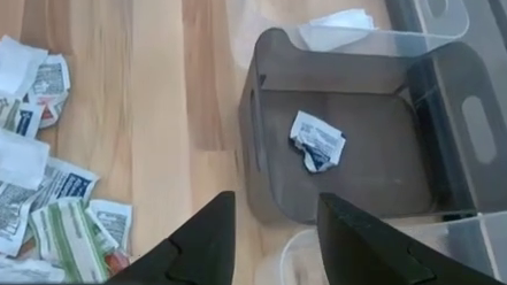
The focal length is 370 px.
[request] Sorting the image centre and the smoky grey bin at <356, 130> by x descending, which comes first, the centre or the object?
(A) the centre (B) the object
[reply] (B)
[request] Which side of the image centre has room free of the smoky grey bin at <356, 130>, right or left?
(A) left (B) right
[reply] (A)
